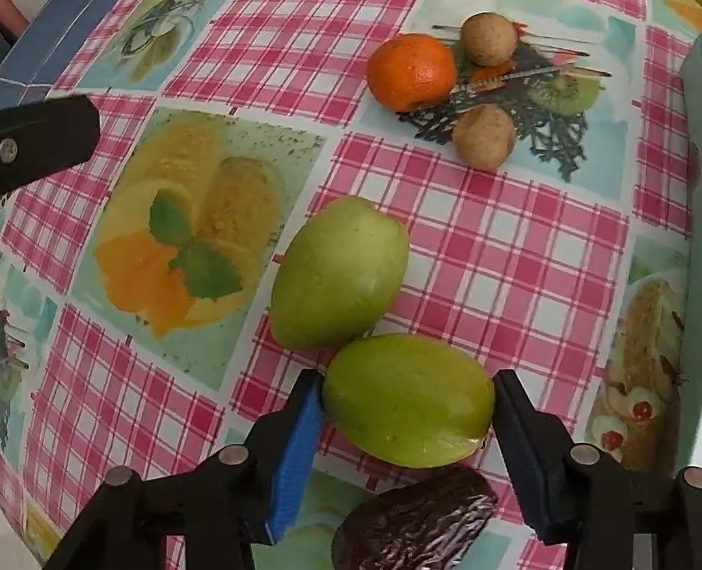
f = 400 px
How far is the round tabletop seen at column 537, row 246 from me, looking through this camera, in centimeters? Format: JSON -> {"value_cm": 13.3}
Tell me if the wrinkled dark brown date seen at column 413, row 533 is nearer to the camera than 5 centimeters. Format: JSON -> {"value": false}
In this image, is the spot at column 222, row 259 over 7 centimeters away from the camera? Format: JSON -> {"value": true}
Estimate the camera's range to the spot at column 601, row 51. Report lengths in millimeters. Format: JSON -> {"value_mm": 141}
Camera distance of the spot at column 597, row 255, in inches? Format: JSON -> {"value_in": 5.0}
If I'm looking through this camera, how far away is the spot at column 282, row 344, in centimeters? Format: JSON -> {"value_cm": 12.8}
